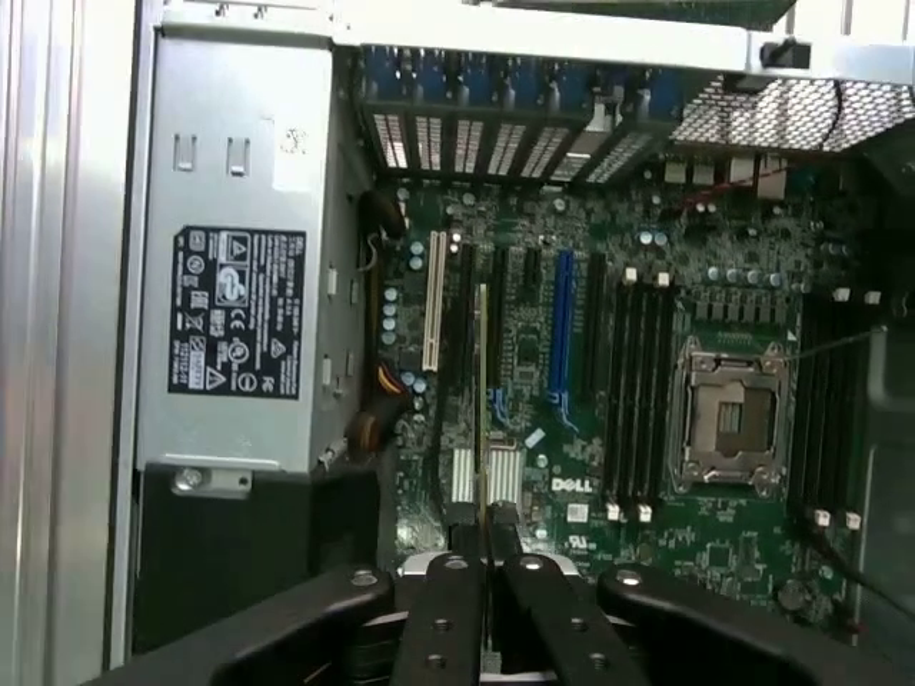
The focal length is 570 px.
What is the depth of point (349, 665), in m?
0.09
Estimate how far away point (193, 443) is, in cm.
21.8
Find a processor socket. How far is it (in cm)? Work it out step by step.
Pixel: (729, 396)
Edges: (726, 482), (733, 355)
Size in pixels = √((733 - 726)² + (482 - 355)²) = 127 px
True size ≈ 8.3 cm
Distance = focal length × true size / size in pixels = 570 × 8.3 / 127 = 37.3 cm
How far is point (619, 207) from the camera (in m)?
0.37
